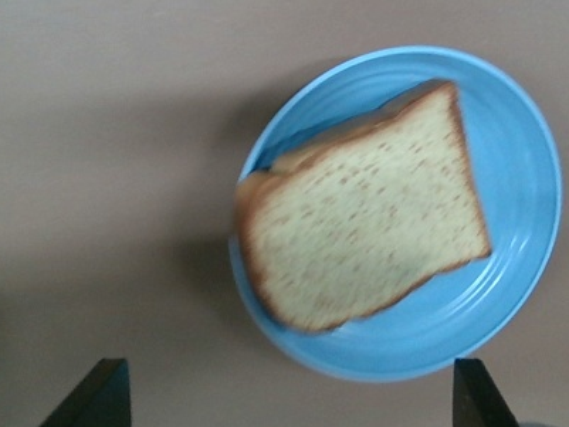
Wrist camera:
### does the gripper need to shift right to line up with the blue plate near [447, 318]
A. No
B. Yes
B

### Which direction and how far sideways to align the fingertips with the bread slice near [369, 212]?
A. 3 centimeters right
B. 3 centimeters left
A

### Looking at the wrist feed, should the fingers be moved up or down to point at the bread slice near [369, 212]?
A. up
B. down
A

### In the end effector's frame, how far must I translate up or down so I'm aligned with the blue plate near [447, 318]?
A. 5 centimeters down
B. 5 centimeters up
A

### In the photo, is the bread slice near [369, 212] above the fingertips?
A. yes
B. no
A

